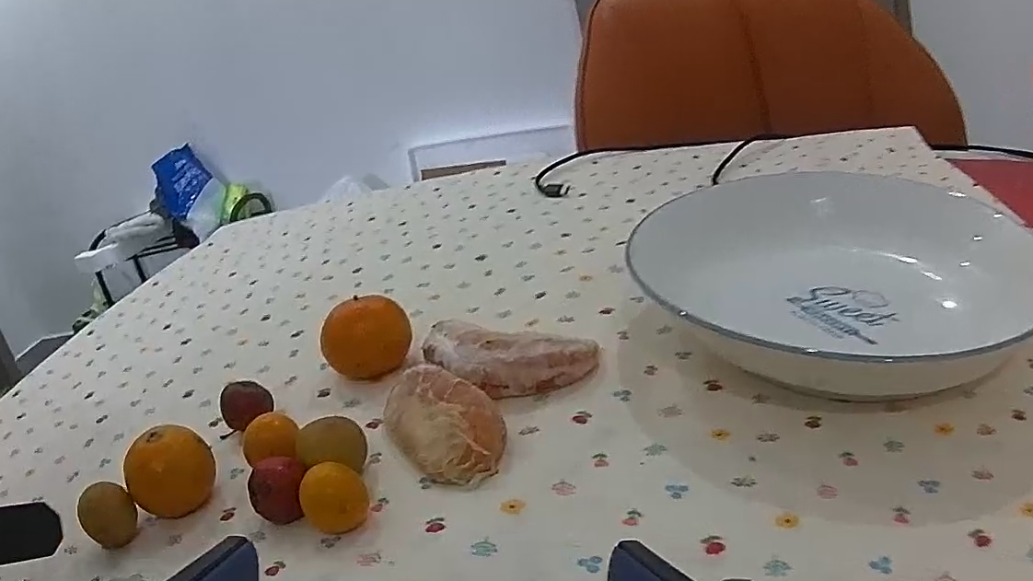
estimated width of the small orange round fruit @ x=367, y=330 = 44 mm
the white bowl @ x=828, y=284 z distance from camera = 296 mm
